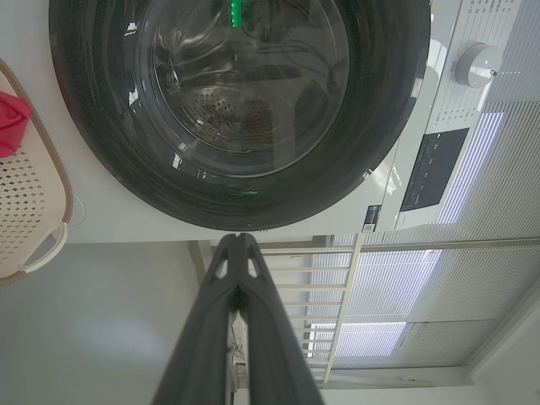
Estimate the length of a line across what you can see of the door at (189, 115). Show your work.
Actual size: about 46.3 cm
Edge pixels: (71, 115), (409, 115)
Size in pixels = 409 - 71 = 338 px
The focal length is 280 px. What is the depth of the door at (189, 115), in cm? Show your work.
Depth = focal length * actual size / size in pixels = 280 * 46.3 / 338 = 38.4 cm
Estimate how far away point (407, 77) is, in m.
0.332
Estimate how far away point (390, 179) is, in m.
0.465
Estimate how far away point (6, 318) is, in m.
0.484
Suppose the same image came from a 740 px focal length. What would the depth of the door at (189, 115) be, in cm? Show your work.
Depth = focal length * actual size / size in pixels = 740 * 46.3 / 338 = 101.4 cm
